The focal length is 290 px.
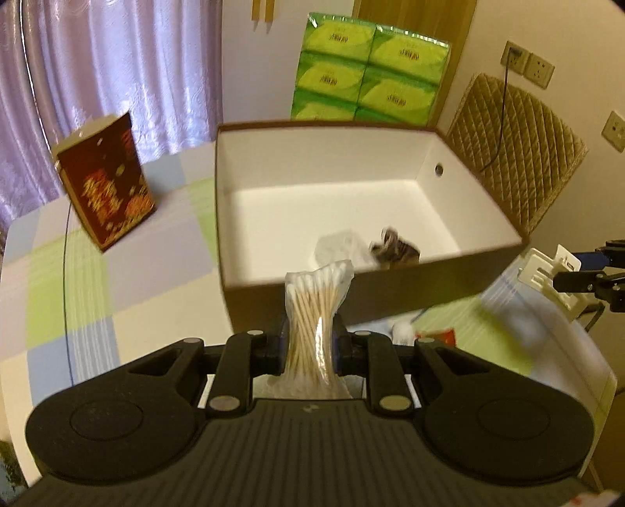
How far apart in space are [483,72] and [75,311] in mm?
1130

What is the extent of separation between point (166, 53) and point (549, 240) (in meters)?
1.598

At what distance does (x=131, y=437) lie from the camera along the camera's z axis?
0.041 metres

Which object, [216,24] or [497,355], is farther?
[216,24]

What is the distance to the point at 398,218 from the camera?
44.5cm

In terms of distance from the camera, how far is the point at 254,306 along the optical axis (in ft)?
0.724

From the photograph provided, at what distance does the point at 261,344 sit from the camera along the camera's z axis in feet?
0.332

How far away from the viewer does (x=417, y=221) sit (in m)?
0.448

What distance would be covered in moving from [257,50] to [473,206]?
0.781m

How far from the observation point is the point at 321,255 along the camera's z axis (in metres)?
0.349

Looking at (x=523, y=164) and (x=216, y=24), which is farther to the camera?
(x=216, y=24)

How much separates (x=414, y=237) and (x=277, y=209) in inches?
8.22

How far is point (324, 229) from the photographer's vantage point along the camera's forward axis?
409mm

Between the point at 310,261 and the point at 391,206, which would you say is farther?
the point at 391,206

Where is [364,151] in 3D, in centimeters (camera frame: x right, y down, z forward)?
(8.1, -15.7, 43.9)

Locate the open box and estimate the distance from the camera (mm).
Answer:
(391, 291), 275 mm

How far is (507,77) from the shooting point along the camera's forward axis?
621mm

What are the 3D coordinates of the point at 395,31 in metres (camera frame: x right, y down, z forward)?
(0.140, -0.372, 0.377)
